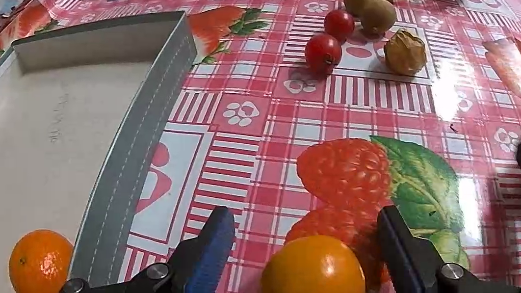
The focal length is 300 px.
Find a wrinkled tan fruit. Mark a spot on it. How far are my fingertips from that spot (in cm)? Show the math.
Where the fingertips would meet: at (304, 212), depth ≈ 13.1 cm
Wrinkled tan fruit: at (404, 52), depth ≈ 16.8 cm
Forward = object depth - fingertip depth = 16.8 - 13.1 = 3.7 cm
Right of the fingertips ≈ 5.9 cm
Down from the fingertips ≈ -8.3 cm
Total distance = √(forward² + right² + down²) = √(3.7² + 5.9² + (-8.3)²) = 10.8 cm
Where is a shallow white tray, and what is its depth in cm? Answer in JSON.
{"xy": [140, 112], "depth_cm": 13.0}
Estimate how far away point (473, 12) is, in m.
0.24
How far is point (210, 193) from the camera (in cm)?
13.5
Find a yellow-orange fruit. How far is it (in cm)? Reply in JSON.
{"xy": [312, 282], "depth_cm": 8.2}
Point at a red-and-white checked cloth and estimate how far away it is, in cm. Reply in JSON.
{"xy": [252, 103], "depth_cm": 16.9}
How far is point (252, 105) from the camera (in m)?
0.17
